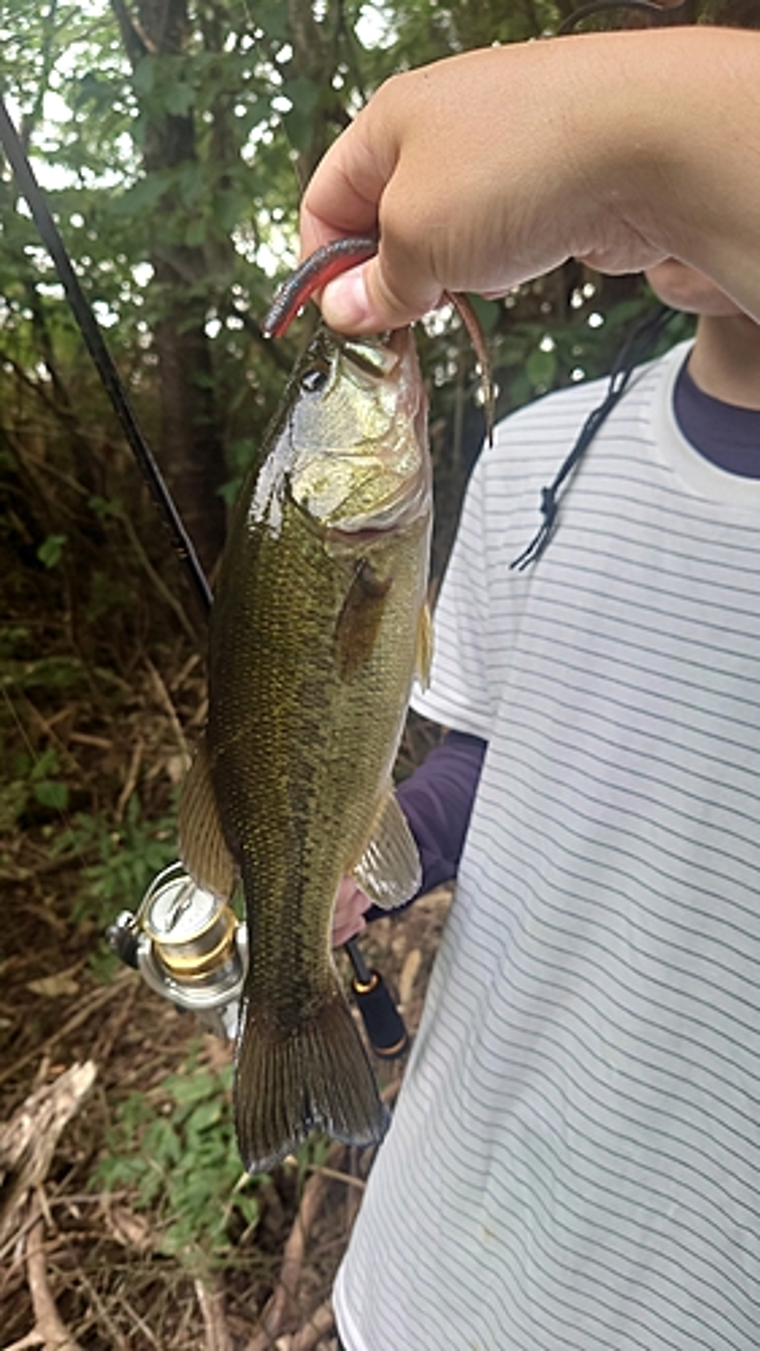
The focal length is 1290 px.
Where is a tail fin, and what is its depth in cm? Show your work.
Pixel: (304, 1082)
Edges: (258, 1171), (344, 998)
Size in pixels = √((344 − 258)² + (1171 − 998)²) = 193 px
True size ≈ 7.1 cm
Depth = focal length × true size / size in pixels = 1290 × 7.1 / 193 = 47.5 cm
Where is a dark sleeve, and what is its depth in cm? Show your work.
Pixel: (442, 806)
Edges: (401, 909), (461, 733)
Size in pixels = √((461 − 401)² + (909 − 733)²) = 186 px
True size ≈ 8.1 cm
Depth = focal length × true size / size in pixels = 1290 × 8.1 / 186 = 56.2 cm
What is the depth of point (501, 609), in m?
0.513
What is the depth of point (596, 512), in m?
0.473
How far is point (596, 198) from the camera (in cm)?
31.1
